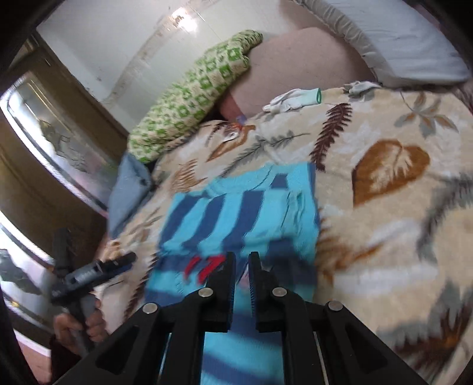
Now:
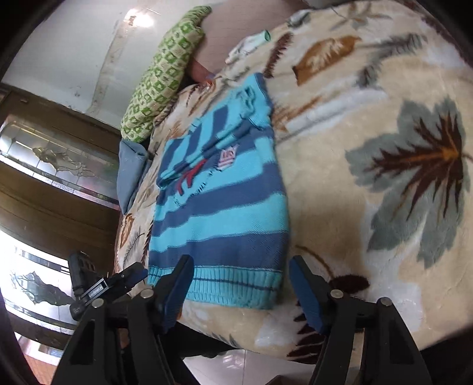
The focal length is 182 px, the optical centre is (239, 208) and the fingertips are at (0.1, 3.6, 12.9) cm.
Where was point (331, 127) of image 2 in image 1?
[377, 297]
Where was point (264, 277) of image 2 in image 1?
out of view
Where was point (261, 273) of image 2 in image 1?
out of view
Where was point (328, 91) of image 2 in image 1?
[388, 244]
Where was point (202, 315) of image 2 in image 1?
out of view
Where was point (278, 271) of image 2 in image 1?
out of view
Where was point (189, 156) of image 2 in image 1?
[203, 241]
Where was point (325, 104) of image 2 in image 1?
[383, 267]
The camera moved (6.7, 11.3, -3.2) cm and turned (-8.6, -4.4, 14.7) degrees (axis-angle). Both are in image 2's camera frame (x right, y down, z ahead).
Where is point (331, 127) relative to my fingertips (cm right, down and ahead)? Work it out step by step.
In image 1: (377, 297)
Lens distortion: too large to triangulate
Estimated depth ≈ 15.5 cm
Right of the camera ≈ 9.3 cm
Down from the camera ≈ -8.3 cm
Offset = (right, down, depth) − fingertips = (9.3, -8.3, 15.5) − (0.1, 3.6, 12.9) = (9.2, -11.9, 2.6) cm
Is that point where the fingertips would close? no
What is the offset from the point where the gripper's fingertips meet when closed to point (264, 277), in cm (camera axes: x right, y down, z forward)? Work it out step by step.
In image 1: out of view, so can't triangulate
Estimated depth ≈ 14.4 cm
Right of the camera ≈ 2.1 cm
Down from the camera ≈ 5.7 cm
Offset = (right, down, depth) − fingertips = (2.1, 5.7, 14.4) − (0.1, 3.6, 12.9) = (2.0, 2.1, 1.5) cm
Is that point where the fingertips would close? no
